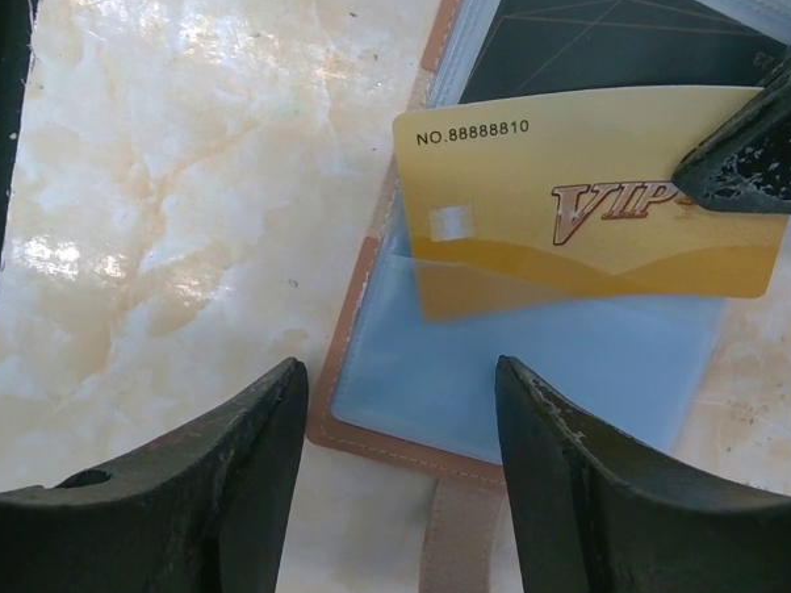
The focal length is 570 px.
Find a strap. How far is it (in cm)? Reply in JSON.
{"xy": [467, 506], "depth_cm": 16.4}
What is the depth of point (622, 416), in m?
0.156
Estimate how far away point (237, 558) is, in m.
0.088
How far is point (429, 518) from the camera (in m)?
0.164
